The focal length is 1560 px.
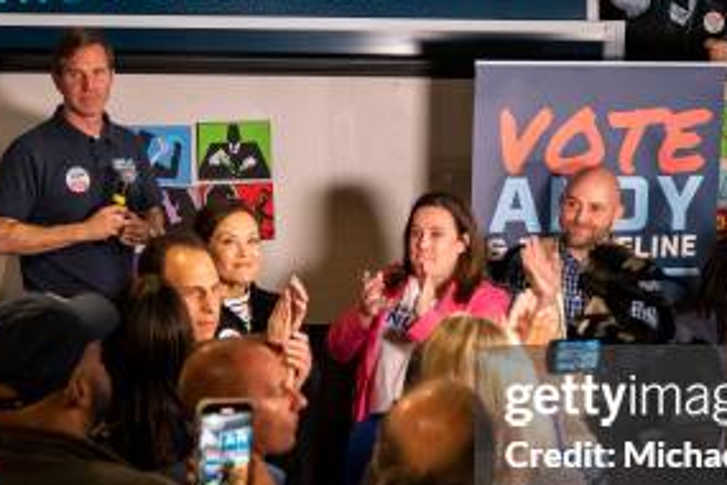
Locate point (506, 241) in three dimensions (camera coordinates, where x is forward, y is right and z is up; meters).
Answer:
(4.84, 0.44, 0.00)

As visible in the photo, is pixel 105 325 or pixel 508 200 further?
pixel 508 200

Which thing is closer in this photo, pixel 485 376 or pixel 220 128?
pixel 485 376

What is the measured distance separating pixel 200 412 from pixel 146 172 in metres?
2.59

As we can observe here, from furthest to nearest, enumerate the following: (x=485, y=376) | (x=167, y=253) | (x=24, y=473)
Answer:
1. (x=167, y=253)
2. (x=485, y=376)
3. (x=24, y=473)

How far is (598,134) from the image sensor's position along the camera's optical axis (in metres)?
4.87

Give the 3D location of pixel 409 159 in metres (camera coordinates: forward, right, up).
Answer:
(5.22, 0.15, 0.28)

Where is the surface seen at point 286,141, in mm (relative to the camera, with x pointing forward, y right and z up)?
(5181, -255, 335)

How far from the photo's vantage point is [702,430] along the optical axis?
3.61 meters

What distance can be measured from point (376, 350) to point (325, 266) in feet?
3.19

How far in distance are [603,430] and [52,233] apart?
1846 millimetres

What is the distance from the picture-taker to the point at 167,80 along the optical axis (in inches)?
202

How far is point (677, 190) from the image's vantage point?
16.1 feet

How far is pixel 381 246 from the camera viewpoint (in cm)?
528

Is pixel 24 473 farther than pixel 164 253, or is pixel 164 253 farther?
pixel 164 253

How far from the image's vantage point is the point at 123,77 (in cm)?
514

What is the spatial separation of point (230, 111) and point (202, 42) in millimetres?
253

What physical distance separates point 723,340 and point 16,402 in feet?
8.56

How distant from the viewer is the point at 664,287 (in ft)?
15.6

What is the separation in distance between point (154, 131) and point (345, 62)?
2.20 feet

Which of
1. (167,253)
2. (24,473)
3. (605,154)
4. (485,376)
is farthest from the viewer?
(605,154)

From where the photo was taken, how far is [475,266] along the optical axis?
449cm

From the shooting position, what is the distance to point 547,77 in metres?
4.83
